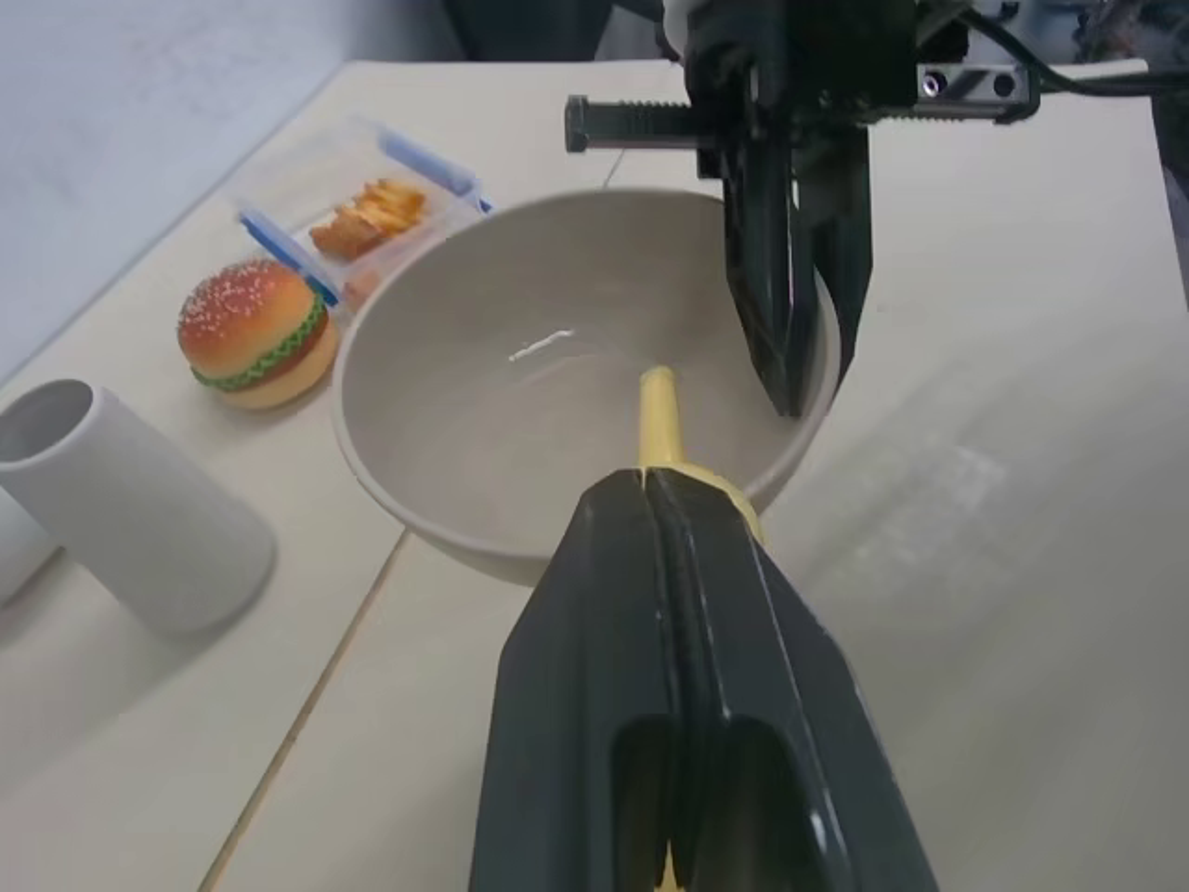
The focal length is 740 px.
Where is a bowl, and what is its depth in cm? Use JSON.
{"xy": [489, 370], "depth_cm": 22.9}
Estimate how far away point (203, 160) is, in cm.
68.8
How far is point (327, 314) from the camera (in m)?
0.472
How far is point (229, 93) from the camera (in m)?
0.699
